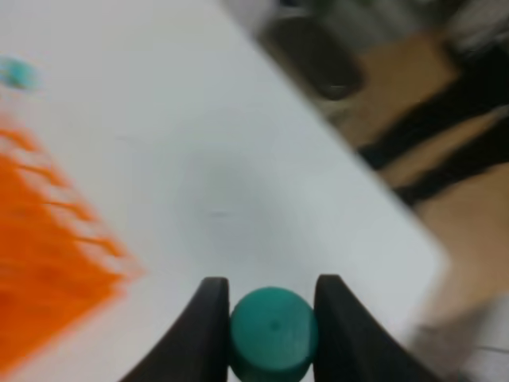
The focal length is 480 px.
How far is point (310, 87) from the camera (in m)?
1.18
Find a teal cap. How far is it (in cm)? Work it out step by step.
Location: (273, 322)
Endpoints: (231, 334), (317, 334)
Size in pixels = 317 - 231 = 86 px
True size ≈ 1.9 cm
Depth = focal length · true size / size in pixels = 480 · 1.9 / 86 = 10.6 cm
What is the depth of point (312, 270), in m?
0.58
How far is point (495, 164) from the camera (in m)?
1.50
